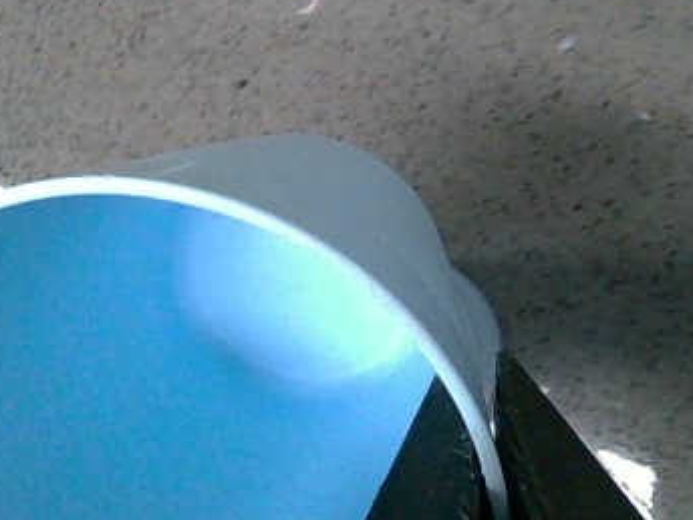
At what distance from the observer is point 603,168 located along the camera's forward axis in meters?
0.250

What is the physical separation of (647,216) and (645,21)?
2.49 inches

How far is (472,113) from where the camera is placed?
0.878ft

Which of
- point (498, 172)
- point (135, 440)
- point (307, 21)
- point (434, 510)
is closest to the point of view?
point (434, 510)

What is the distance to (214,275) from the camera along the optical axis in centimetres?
17.8

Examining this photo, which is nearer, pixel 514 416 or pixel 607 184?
pixel 514 416

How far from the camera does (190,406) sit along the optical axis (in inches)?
6.60

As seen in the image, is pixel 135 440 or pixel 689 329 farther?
pixel 689 329

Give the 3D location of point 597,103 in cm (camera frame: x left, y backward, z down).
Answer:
(-8.1, -25.2, -5.0)

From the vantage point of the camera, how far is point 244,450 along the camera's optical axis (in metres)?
0.168

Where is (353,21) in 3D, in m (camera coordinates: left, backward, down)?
(-0.003, -0.286, -0.087)

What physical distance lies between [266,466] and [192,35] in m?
0.199

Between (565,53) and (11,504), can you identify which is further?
(565,53)

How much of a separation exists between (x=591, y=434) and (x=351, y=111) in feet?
0.442

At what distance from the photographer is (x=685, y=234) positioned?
240mm

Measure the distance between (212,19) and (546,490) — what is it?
26.9 centimetres

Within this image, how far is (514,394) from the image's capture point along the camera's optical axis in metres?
0.089

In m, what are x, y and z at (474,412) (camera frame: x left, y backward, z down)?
(-0.013, -0.080, 0.015)

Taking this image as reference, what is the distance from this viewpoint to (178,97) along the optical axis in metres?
0.311

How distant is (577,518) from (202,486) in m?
0.097

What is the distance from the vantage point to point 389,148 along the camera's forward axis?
10.98 inches

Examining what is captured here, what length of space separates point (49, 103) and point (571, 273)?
22.2 cm

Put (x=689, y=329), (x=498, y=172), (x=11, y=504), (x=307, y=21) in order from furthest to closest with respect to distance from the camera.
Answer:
1. (x=307, y=21)
2. (x=498, y=172)
3. (x=689, y=329)
4. (x=11, y=504)
